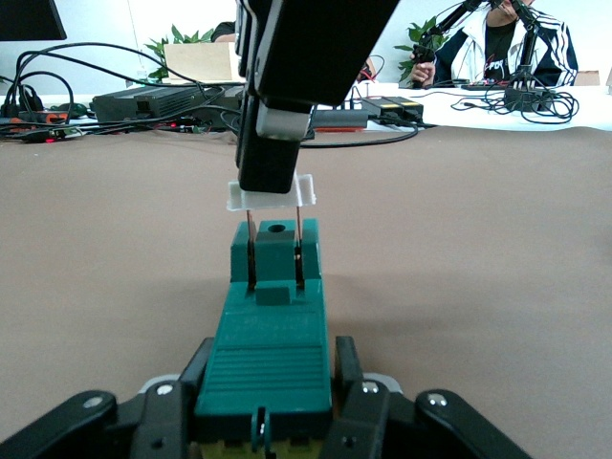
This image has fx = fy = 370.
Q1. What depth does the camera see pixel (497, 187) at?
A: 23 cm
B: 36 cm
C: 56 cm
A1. B

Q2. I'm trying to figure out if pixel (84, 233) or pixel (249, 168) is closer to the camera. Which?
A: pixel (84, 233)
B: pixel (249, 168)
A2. B

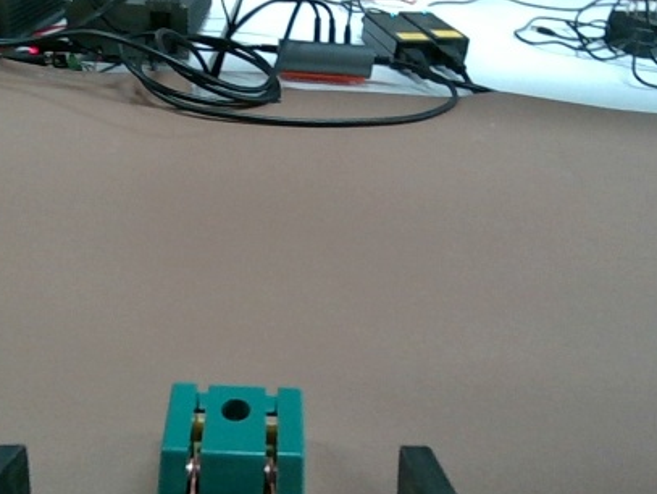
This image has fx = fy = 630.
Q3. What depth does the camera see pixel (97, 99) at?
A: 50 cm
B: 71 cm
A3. A

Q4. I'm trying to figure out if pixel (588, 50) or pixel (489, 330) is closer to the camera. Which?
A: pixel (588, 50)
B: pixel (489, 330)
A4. B

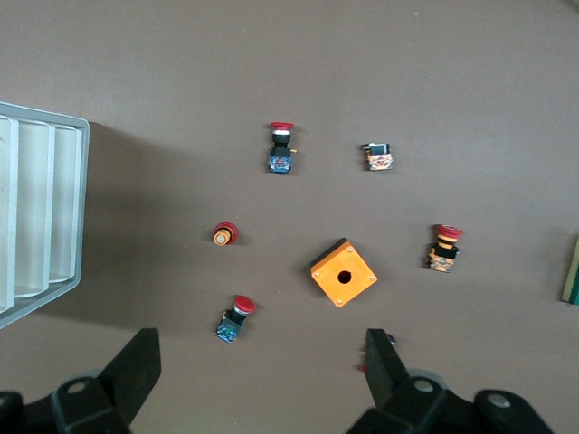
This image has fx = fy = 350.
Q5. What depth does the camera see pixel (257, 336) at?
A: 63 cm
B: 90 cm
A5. A

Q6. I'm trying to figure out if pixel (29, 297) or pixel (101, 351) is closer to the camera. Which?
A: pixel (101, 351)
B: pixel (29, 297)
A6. B

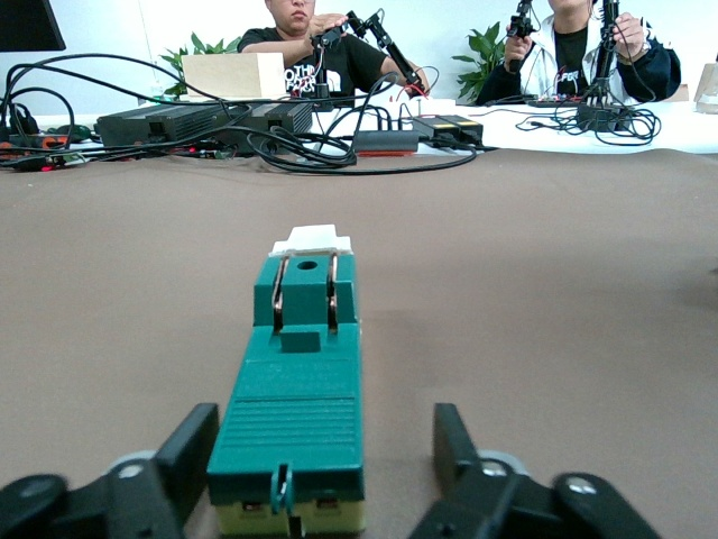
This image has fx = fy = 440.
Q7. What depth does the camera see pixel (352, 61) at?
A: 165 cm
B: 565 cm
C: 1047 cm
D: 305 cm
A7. A

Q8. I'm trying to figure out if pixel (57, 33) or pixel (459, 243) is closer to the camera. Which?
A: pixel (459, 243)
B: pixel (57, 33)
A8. A

